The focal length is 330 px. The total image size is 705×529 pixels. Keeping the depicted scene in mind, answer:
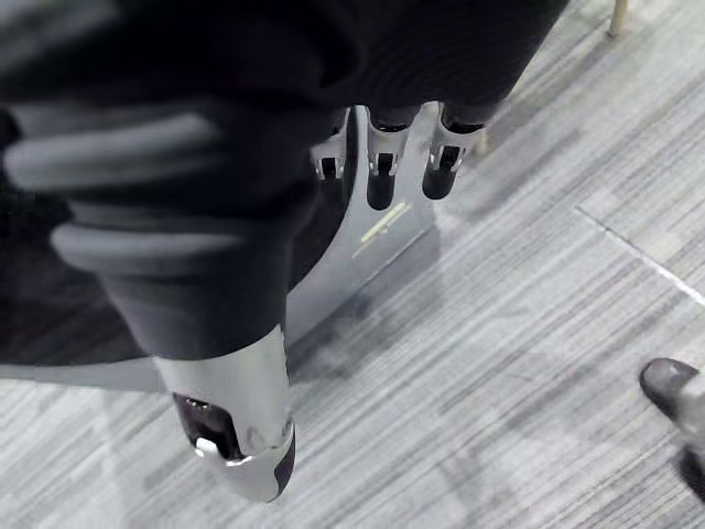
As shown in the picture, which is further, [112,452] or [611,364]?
[112,452]

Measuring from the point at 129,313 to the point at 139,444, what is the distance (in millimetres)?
921

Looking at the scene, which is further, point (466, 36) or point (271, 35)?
point (466, 36)

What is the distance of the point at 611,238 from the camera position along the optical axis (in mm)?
536

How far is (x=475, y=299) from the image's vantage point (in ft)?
1.92

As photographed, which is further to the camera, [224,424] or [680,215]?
[680,215]

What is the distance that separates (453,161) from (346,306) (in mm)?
522

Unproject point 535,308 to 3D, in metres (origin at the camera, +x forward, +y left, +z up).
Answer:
(0.543, -0.314, -0.052)

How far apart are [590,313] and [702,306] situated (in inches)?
5.38

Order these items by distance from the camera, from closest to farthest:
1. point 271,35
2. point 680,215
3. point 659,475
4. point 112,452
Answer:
point 271,35, point 659,475, point 680,215, point 112,452

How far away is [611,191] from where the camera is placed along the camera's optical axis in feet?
1.84

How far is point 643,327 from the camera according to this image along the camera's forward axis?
480mm

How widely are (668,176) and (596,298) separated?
0.24 meters

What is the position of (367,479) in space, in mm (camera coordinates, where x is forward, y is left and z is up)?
(547, -40, -335)

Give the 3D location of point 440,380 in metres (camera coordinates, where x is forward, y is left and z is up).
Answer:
(0.559, -0.163, -0.176)

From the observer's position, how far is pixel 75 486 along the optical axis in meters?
0.80

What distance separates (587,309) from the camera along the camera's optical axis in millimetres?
515

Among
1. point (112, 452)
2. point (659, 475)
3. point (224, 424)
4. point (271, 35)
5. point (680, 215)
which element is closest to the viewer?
point (271, 35)

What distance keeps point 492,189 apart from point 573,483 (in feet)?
1.62

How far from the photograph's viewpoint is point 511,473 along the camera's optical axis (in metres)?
0.48

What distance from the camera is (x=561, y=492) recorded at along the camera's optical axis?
0.45m

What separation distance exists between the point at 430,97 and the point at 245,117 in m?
0.04

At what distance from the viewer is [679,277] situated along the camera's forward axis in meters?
0.48
